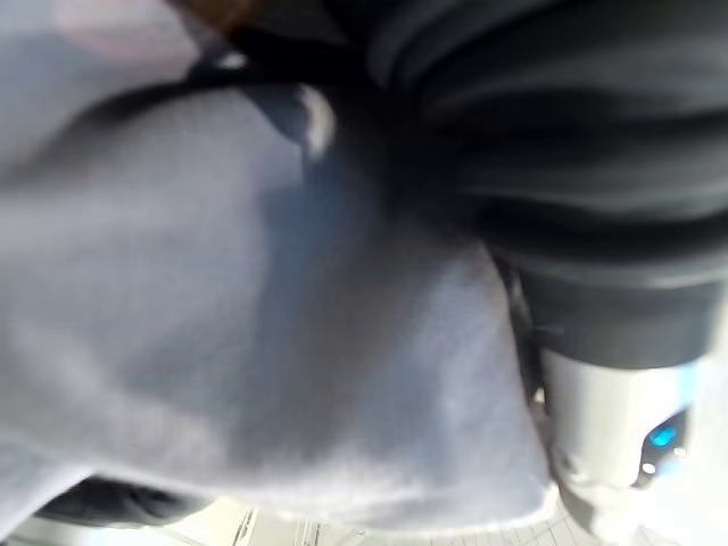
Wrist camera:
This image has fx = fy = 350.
Tell me how far into the scene the surface at (x=642, y=451) sits, measured from the camera. 0.067 metres
What's the length of the vector from the surface at (x=248, y=61) to the surface at (x=176, y=18)? 0.014 metres
Can you tell how far the surface at (x=176, y=18) is from the camera? 0.066 metres
the depth at the surface at (x=464, y=225)? 0.069 metres
